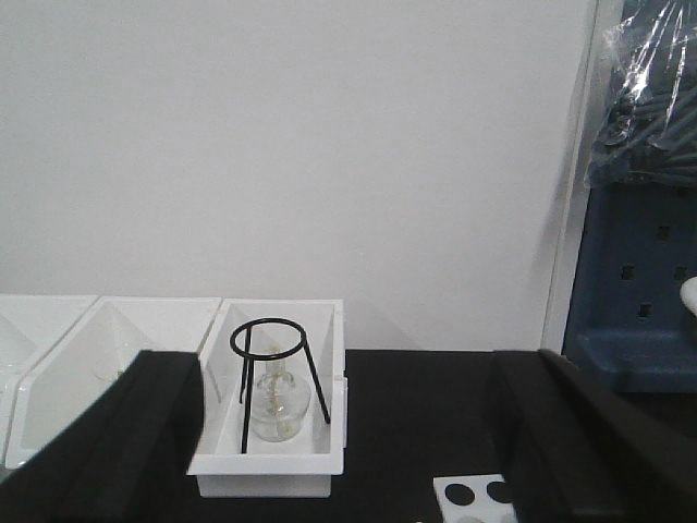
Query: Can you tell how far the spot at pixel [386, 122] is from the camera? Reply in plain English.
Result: The distance from the camera to the spot at pixel [386, 122] comes out to 67.9 cm.
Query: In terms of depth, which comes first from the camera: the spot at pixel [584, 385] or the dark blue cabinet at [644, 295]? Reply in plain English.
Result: Weighing the spot at pixel [584, 385] against the dark blue cabinet at [644, 295] for camera distance, the nearer is the spot at pixel [584, 385].
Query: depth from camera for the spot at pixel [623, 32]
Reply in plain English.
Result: The spot at pixel [623, 32] appears at a camera distance of 60.1 cm.
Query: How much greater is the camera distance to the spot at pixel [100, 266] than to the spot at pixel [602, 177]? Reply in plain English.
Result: The distance from the camera to the spot at pixel [100, 266] exceeds that to the spot at pixel [602, 177] by 14.6 cm.
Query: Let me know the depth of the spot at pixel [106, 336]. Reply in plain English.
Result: Measured from the camera, the spot at pixel [106, 336] is 67.7 cm away.
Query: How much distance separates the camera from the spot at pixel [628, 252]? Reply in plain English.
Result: The z-distance from the camera to the spot at pixel [628, 252] is 70.6 cm.
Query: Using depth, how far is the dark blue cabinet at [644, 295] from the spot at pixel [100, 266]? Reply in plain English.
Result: From the dark blue cabinet at [644, 295] to the spot at pixel [100, 266] it is 74.2 cm.
